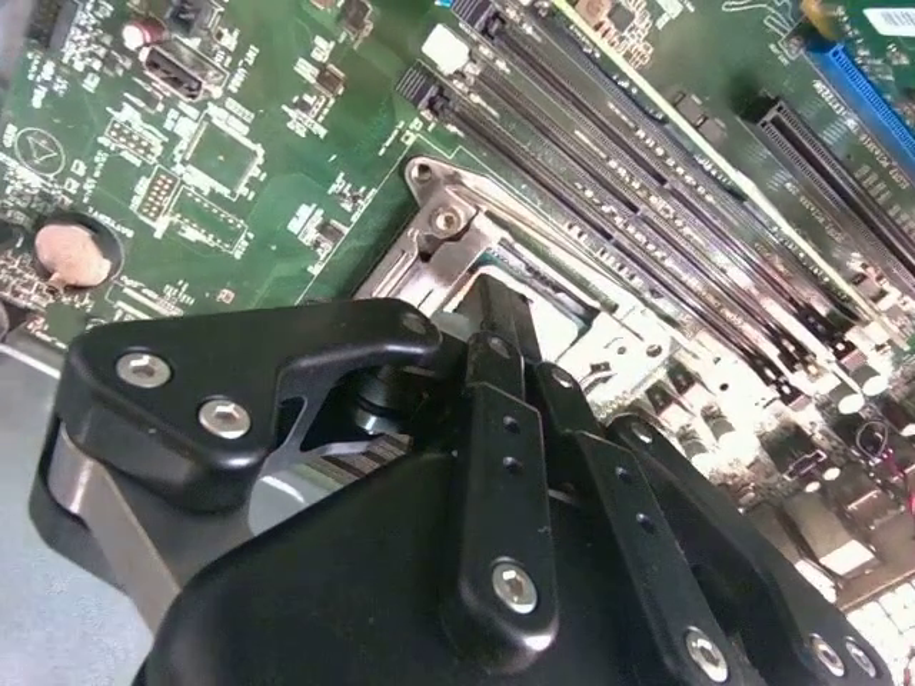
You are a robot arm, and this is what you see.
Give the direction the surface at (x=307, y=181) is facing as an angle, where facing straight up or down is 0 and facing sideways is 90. 2°
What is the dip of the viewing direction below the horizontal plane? 58°
